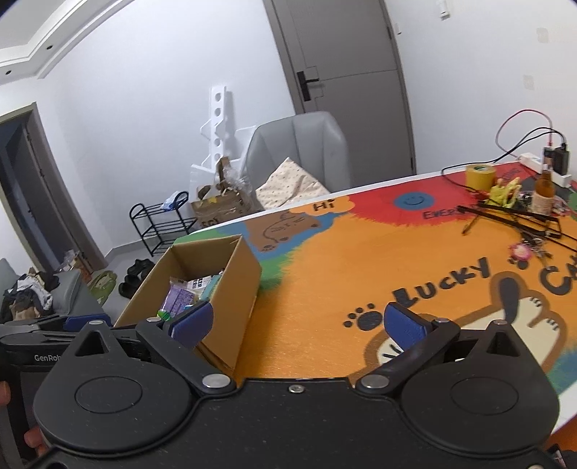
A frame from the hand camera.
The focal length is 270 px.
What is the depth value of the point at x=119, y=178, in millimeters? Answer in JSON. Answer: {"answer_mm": 2226}
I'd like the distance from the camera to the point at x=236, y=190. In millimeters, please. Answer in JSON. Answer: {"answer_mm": 1935}
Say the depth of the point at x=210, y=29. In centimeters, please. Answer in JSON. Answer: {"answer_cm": 157.4}
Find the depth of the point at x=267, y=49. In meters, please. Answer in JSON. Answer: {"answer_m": 1.670}
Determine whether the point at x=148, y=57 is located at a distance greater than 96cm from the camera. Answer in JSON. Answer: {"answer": true}
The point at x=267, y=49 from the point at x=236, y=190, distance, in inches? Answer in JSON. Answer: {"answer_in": 43.8}
